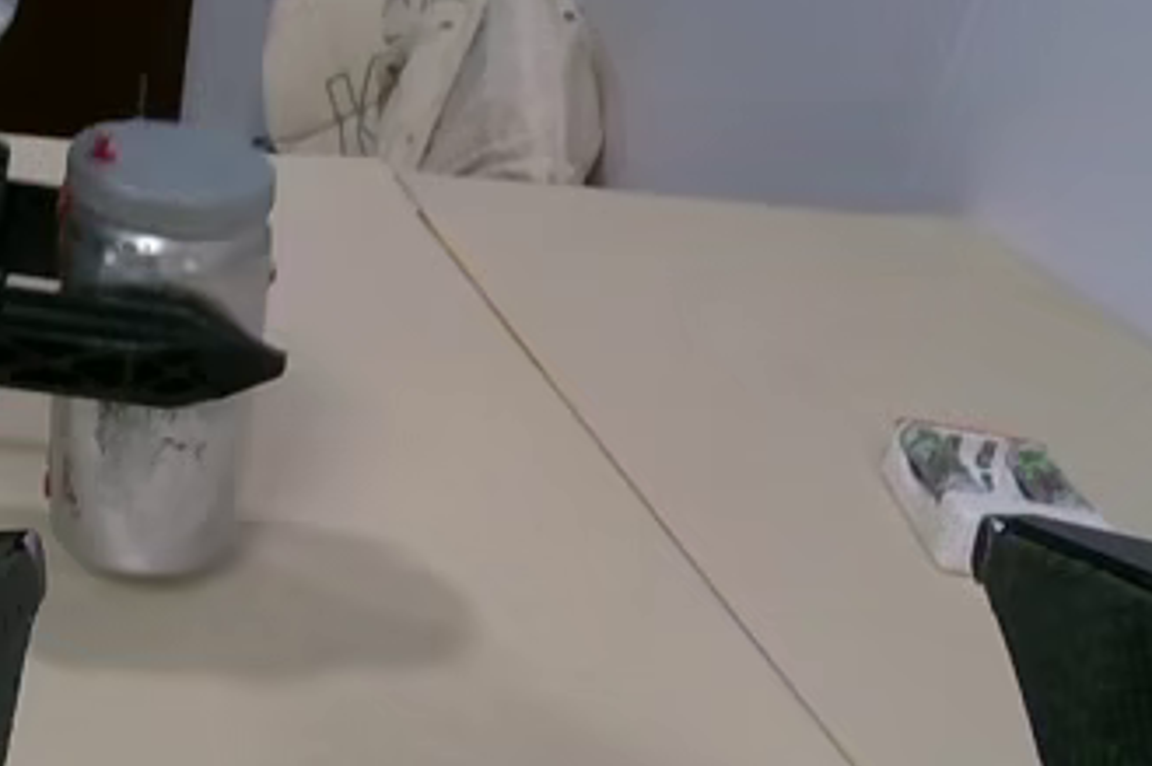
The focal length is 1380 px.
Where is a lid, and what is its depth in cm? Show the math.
Position in the image: (145, 176)
Edge pixels: (72, 164), (272, 197)
Size in pixels = sqrt((272 - 72)^2 + (197 - 164)^2) = 203 px
True size ≈ 5.1 cm
Depth = focal length * true size / size in pixels = 1380 * 5.1 / 203 = 34.7 cm
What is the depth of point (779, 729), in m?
0.406
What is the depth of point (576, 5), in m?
1.394
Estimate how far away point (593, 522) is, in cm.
48.7
